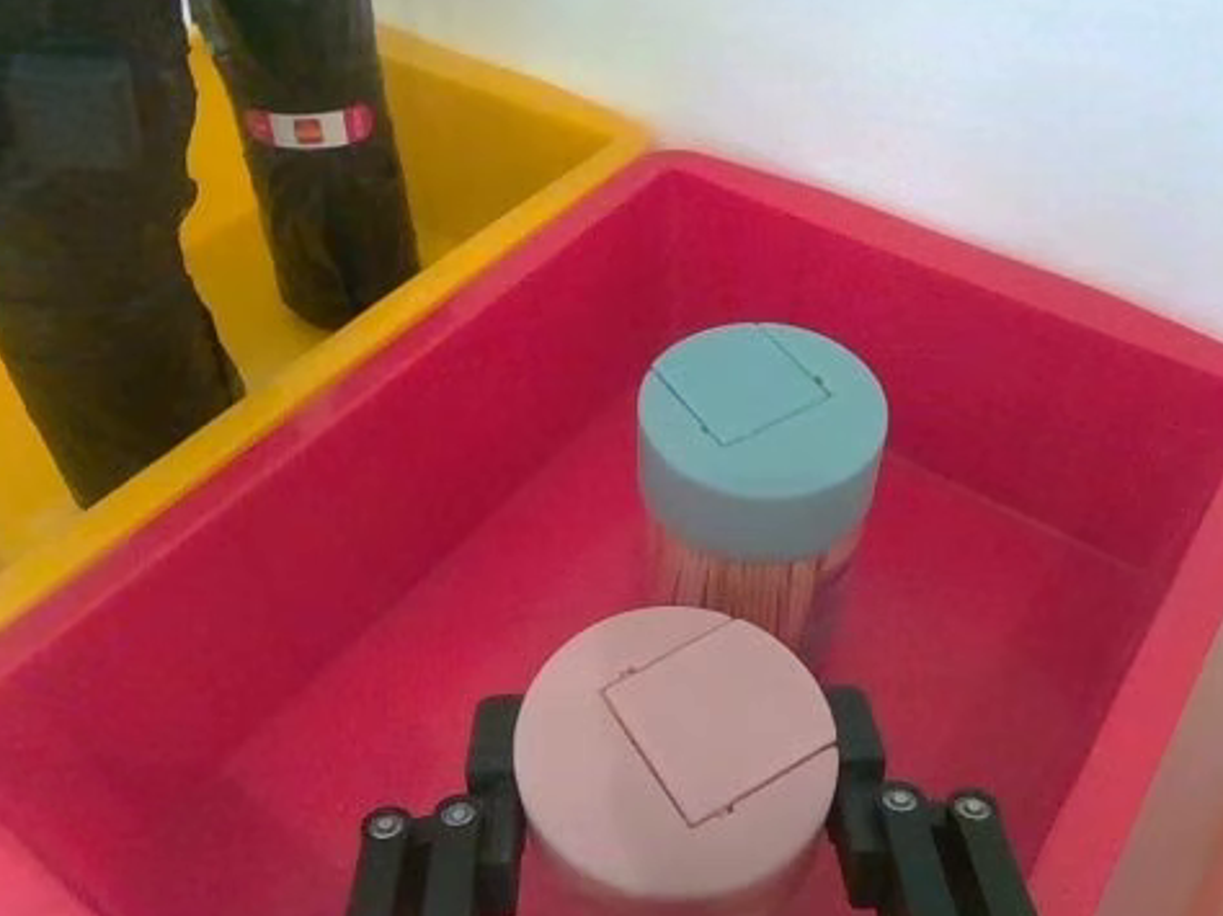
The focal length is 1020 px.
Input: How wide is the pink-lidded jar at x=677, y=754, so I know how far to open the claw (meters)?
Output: 0.047 meters
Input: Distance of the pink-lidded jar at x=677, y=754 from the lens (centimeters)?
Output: 14.6 centimeters
